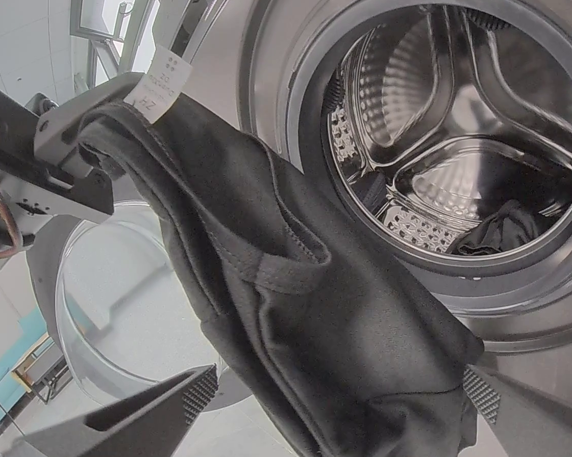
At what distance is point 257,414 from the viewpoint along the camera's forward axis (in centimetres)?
66.5

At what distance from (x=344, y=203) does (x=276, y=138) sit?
129 mm

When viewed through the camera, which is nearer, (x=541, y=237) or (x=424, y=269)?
(x=541, y=237)

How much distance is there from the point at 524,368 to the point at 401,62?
51.9cm

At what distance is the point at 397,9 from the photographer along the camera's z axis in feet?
0.47

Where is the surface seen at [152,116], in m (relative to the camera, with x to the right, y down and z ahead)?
(-0.059, -0.048, 0.107)

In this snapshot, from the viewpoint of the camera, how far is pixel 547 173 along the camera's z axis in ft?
1.04

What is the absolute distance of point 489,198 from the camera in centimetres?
43.7

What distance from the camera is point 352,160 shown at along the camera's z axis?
0.57m

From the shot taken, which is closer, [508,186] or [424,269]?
[424,269]

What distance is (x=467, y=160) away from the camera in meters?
0.42

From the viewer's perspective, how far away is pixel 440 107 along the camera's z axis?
38.8 centimetres

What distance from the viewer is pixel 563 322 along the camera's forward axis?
161 millimetres

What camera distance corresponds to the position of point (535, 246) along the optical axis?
21.0 cm

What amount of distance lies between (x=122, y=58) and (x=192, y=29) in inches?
104.50

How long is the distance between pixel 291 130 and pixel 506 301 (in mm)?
290

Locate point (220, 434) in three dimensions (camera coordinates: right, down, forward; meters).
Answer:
(-0.214, 0.597, 0.653)

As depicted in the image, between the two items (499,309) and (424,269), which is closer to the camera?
(499,309)

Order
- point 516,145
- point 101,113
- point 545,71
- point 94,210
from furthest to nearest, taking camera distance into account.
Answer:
point 516,145
point 545,71
point 94,210
point 101,113

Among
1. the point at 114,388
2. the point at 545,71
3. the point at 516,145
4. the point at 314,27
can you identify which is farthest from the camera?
the point at 114,388

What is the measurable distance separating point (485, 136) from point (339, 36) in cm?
34.6

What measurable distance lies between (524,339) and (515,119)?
13.29 inches

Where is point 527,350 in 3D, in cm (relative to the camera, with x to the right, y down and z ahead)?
(26.4, 13.9, 20.1)
